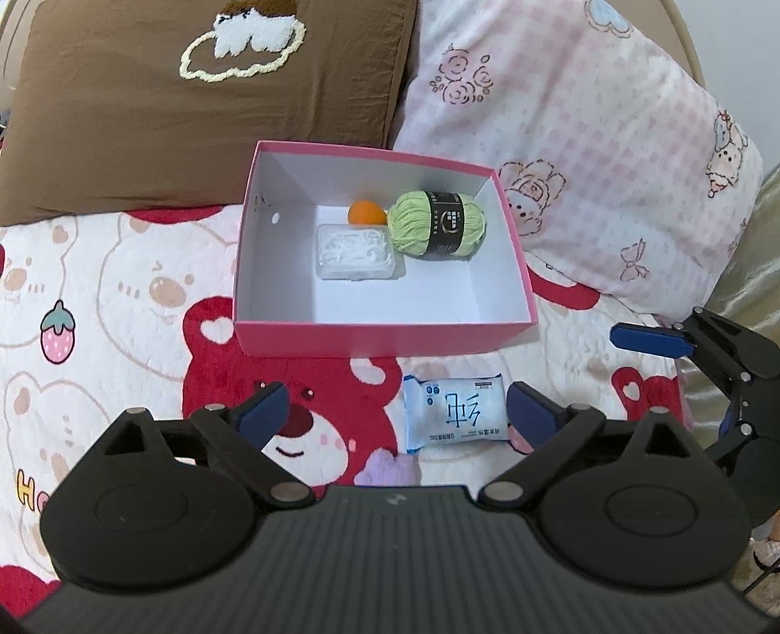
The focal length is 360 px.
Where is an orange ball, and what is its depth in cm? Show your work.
Position in the image: (364, 212)
Opposite edges: (348, 212), (384, 212)
Size in the image = 384 - 348 = 36 px
Real size: about 4.5 cm
Depth = focal length * real size / size in the image = 360 * 4.5 / 36 = 45.0 cm
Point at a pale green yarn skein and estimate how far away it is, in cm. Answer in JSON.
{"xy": [410, 214], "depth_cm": 40.6}
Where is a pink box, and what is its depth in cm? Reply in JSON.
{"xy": [442, 307], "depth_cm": 44.5}
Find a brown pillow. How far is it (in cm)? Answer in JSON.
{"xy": [120, 122], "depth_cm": 26.9}
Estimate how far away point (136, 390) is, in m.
0.281
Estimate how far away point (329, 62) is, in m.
0.302
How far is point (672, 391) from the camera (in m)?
0.506
